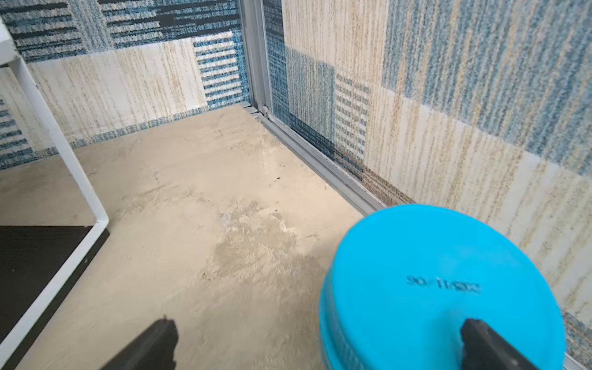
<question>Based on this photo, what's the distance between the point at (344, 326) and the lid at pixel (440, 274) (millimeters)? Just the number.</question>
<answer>46</answer>
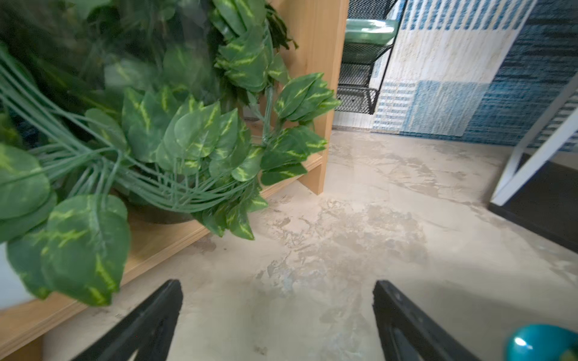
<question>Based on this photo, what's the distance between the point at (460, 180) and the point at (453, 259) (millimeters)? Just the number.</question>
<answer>170</answer>
